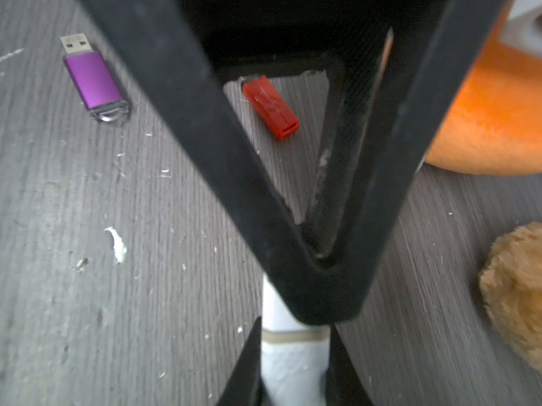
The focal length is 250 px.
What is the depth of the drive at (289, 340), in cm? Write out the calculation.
Real span: about 1.9 cm
Edge pixels: (260, 340), (330, 342)
Apparent span = sqrt((330 - 260)^2 + (342 - 340)^2) = 70 px
Distance from the camera = focal length * real span / apparent span = 250 * 1.9 / 70 = 6.8 cm
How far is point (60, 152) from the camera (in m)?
0.118
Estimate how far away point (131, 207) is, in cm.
11.8
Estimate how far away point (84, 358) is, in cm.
9.6
